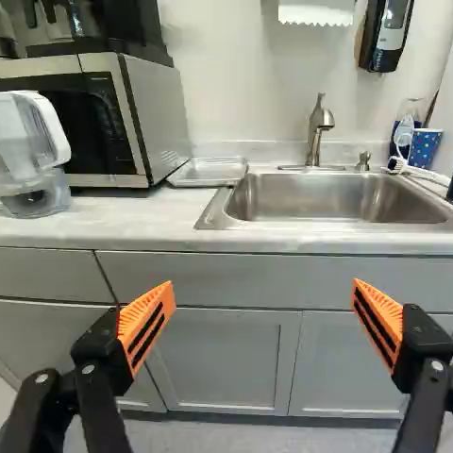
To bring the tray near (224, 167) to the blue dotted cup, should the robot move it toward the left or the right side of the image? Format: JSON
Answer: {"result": "right"}
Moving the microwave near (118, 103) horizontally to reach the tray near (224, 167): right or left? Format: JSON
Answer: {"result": "right"}
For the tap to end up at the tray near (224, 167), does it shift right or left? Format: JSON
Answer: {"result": "left"}
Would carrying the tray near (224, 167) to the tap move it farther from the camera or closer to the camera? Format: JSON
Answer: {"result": "closer"}
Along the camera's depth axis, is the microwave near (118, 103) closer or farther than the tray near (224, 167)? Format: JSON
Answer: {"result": "closer"}
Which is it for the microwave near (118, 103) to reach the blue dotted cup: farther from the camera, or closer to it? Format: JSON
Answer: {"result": "farther"}
